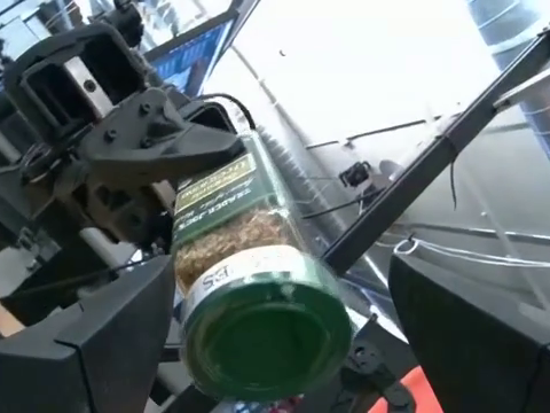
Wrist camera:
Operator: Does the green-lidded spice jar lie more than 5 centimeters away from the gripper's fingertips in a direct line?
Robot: no
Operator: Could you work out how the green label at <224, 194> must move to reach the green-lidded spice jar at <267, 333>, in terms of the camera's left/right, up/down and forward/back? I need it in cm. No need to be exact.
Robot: right 1 centimeter, down 4 centimeters, back 4 centimeters
